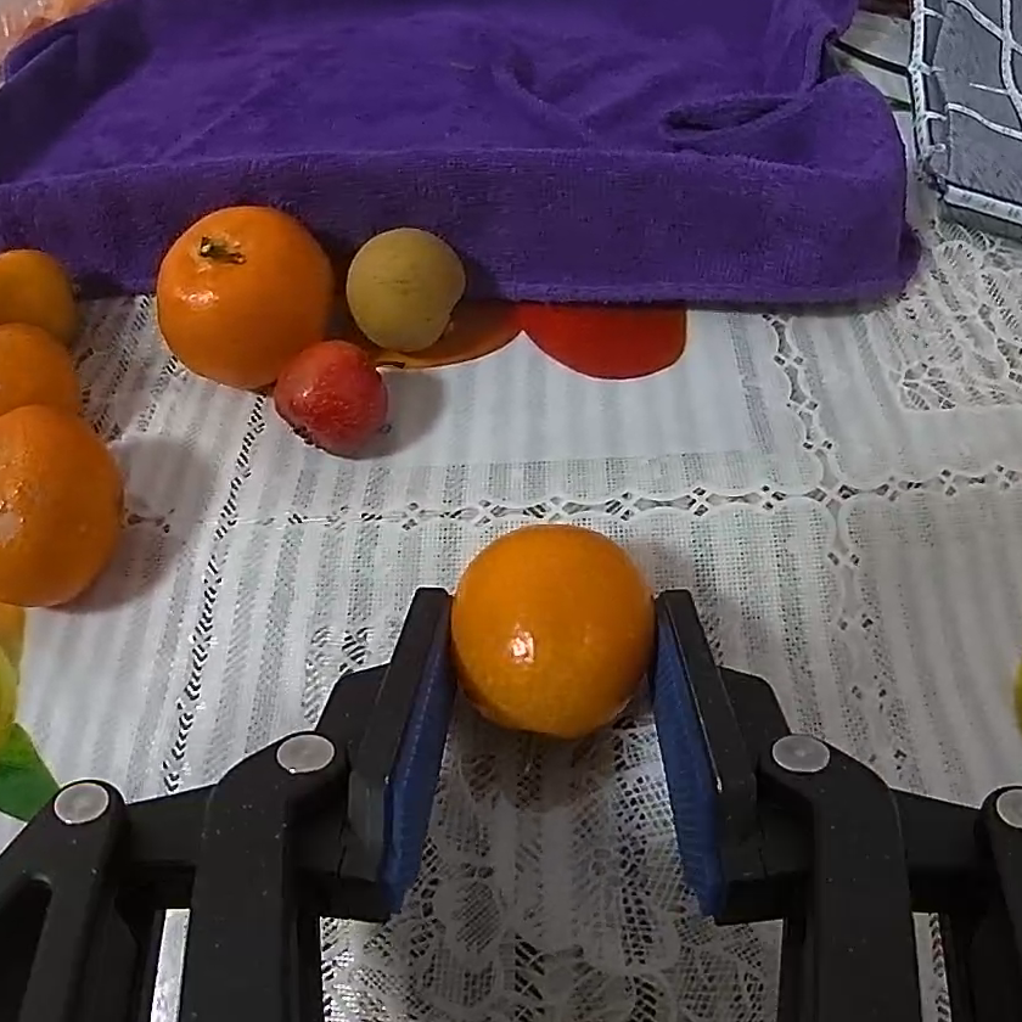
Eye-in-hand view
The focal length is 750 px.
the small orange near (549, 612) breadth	1 in
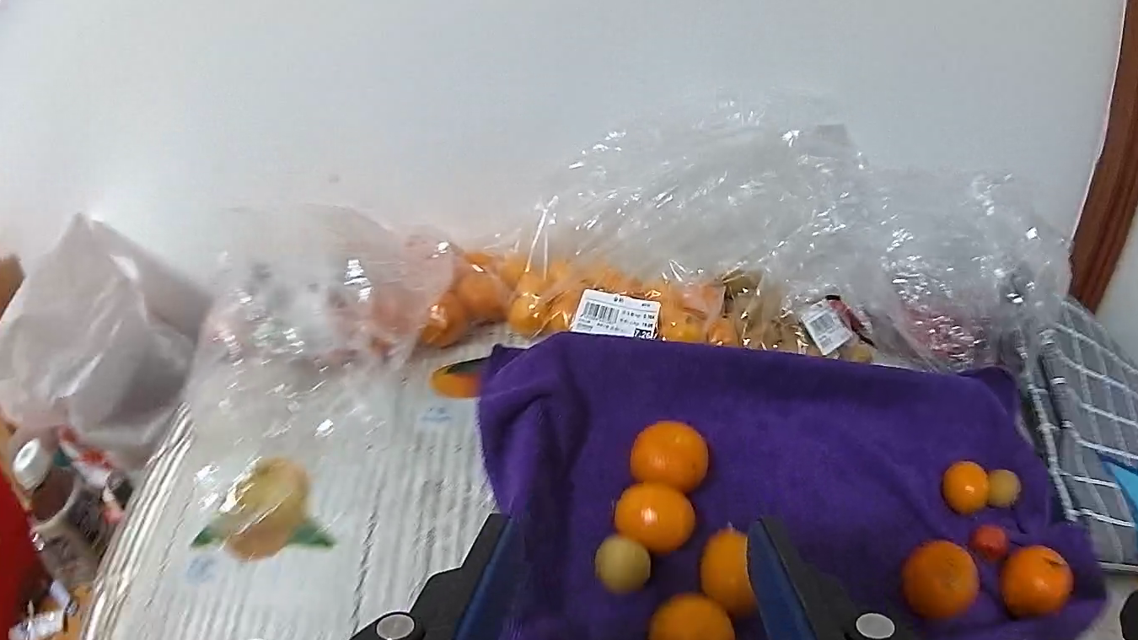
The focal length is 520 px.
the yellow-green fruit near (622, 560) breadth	1 in
